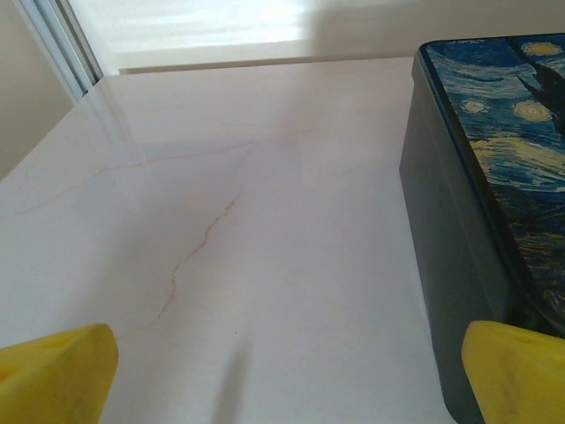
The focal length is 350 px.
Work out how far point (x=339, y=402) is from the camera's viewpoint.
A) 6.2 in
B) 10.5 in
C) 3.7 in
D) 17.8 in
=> A
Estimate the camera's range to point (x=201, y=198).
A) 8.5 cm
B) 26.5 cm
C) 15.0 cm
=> B
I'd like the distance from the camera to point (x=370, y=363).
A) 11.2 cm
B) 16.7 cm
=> B
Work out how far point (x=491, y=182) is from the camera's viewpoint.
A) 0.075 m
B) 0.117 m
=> B
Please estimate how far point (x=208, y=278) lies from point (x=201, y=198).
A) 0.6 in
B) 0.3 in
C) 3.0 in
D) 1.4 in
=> C
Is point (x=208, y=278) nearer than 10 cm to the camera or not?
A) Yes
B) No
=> B
